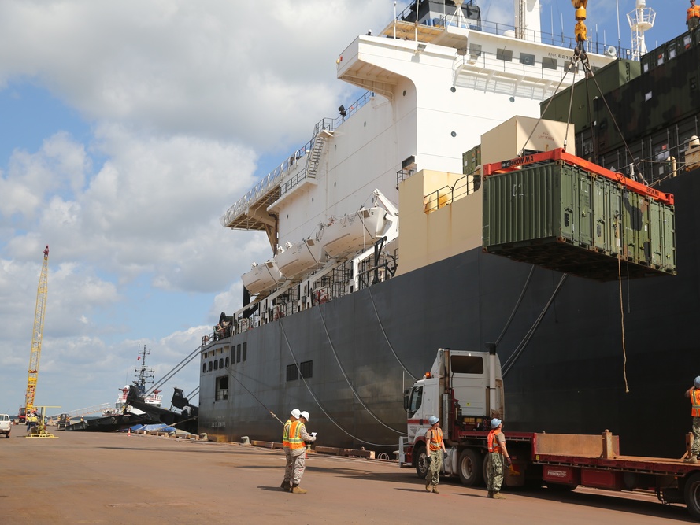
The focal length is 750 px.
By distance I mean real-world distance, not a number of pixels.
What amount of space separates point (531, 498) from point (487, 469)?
84cm

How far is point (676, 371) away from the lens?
37.7 ft

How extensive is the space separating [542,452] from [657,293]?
3249 millimetres

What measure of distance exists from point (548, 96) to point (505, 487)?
15432 mm

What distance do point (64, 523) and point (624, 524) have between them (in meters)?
6.21

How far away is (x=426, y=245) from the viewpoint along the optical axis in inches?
758

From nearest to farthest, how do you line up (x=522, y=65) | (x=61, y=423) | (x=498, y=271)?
(x=498, y=271) < (x=522, y=65) < (x=61, y=423)

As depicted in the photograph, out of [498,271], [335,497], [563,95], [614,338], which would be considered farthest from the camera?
[563,95]

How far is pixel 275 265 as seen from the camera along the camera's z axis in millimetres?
30467

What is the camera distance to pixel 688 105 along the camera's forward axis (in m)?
14.2

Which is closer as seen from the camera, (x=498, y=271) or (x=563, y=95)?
(x=498, y=271)

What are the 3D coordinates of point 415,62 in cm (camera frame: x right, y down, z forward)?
(207, -632, 2360)

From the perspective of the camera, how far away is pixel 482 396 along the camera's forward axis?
14554mm

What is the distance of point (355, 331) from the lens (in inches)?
863

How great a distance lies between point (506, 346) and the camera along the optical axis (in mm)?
15524

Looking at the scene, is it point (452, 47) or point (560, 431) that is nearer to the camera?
point (560, 431)

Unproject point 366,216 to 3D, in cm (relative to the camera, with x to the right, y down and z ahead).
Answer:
(50, -141, 2274)

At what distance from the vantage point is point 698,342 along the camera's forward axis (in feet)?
36.9

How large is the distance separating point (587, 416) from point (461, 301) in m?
4.67

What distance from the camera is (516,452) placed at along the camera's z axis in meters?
12.4

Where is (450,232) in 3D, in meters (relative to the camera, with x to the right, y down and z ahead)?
(2.46, -0.73, 18.20)

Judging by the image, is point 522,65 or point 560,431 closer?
point 560,431

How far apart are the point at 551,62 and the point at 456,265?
37.9ft
